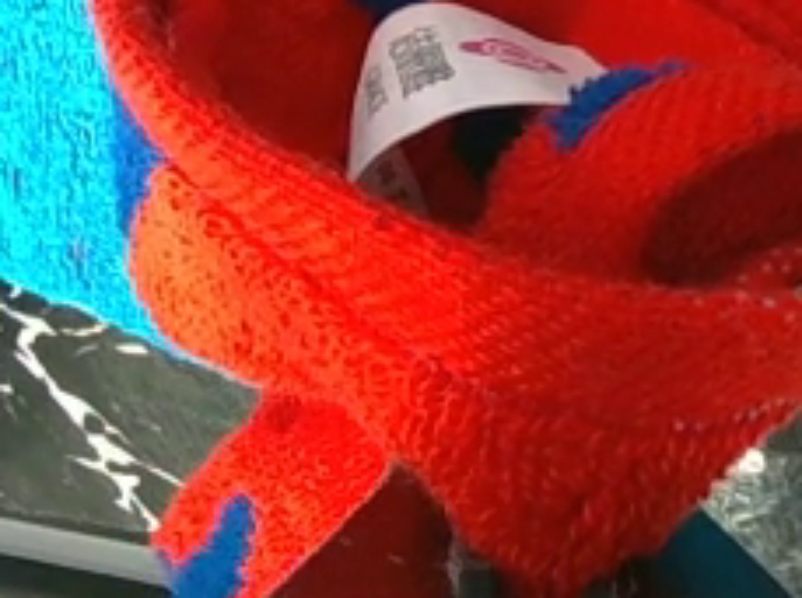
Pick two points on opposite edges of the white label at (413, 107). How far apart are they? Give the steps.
Actual size: about 1.8 cm
Opposite edges: (352, 154), (519, 28)
Size in the image = sqrt((519 - 352)^2 + (154 - 28)^2) = 209 px
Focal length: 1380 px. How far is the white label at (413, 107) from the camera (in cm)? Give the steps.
Distance = focal length * actual size / size in the image = 1380 * 1.8 / 209 = 11.9 cm
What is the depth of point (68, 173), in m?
0.188
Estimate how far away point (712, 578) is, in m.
0.089
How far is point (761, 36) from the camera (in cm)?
12.2
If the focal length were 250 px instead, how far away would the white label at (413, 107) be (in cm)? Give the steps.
Distance = focal length * actual size / size in the image = 250 * 1.8 / 209 = 2.2 cm
